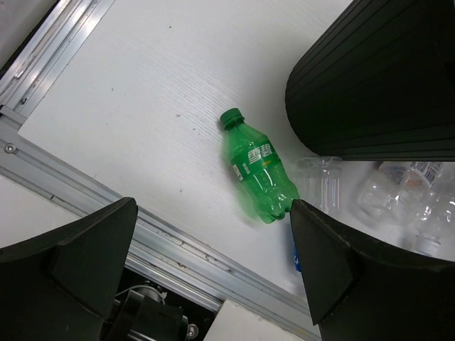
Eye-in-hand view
Lateral offset direction of the green bottle seen at x=257, y=174 relative to the TCP: left or right?
Answer:
right
Give the along-axis distance from the fingertip plane to the bin seen at x=384, y=77. (Unit: centimetres) Number only.
Answer:
11.9
Quick one: fingertip distance to the aluminium rail seen at x=142, y=227? (Unit: centimetres) Number only.
Answer:
25.9
Guess how far the green bottle seen at x=257, y=174 is from the lens. (Unit: centimetres) Number only.
Answer:
35.0
left or right of the gripper, the bin seen at x=384, y=77?
Answer:
right
